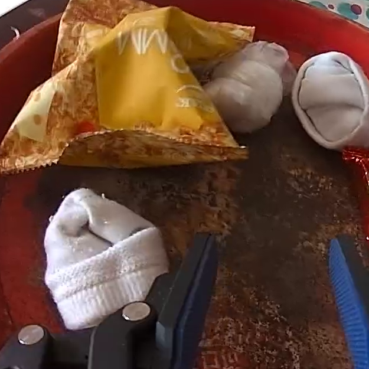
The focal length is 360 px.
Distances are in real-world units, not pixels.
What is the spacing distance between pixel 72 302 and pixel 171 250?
60mm

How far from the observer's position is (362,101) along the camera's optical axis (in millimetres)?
178

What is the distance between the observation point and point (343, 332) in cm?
14.8

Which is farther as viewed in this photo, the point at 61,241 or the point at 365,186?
the point at 365,186

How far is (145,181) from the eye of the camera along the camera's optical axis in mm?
186

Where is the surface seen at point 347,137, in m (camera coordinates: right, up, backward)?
(0.090, 0.026, -0.185)

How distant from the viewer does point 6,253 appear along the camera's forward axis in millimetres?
158

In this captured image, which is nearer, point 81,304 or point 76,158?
point 81,304

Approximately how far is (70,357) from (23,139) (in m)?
0.108

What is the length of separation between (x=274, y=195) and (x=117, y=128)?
8.8 centimetres

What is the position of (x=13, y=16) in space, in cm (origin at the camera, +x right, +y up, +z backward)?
(-29.0, 25.1, -49.4)

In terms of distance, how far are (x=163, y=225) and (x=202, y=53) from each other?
0.090m

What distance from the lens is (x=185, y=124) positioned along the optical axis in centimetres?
14.6

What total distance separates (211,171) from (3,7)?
0.963 m

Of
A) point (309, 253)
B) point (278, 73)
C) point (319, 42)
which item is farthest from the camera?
point (319, 42)

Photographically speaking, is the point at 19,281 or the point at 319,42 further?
the point at 319,42

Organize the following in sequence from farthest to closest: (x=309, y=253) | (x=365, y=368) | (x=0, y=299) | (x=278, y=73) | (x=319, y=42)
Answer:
(x=319, y=42) > (x=278, y=73) > (x=309, y=253) > (x=0, y=299) > (x=365, y=368)

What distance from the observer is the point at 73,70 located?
0.145 meters

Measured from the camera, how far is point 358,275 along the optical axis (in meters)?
0.085

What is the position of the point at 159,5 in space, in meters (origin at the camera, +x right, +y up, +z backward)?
(-0.023, 0.122, -0.231)

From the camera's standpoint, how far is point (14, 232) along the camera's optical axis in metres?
0.164

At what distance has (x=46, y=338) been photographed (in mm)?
75

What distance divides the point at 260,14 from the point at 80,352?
254mm
